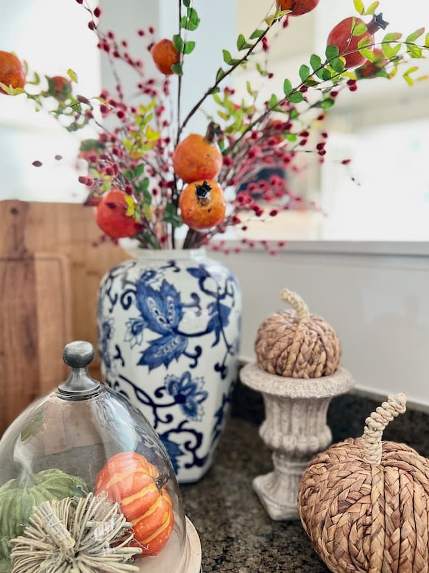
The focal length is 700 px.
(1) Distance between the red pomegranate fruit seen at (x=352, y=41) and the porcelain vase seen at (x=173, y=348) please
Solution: They're about 478 millimetres apart.
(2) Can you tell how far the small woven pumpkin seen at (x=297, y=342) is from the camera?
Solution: Estimated at 956 millimetres.
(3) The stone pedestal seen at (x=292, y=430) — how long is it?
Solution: 202 millimetres, roughly.
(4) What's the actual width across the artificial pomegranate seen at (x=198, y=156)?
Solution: It's about 68 millimetres across.
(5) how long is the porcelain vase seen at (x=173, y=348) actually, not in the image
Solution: 340 millimetres, roughly.
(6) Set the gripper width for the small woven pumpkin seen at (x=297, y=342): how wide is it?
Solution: My estimate is 120 millimetres.
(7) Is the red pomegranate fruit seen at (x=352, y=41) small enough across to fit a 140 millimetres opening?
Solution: yes
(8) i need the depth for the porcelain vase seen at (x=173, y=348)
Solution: I'd say 1008 millimetres.
